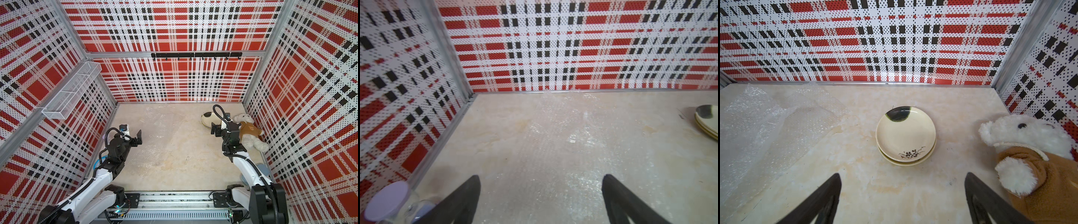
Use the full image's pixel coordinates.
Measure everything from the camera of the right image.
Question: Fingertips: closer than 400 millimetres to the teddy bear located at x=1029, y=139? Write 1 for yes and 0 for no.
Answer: 1

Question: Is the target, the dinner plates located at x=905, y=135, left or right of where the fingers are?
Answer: right

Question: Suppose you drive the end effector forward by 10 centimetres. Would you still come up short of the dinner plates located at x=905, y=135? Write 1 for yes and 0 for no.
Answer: 1

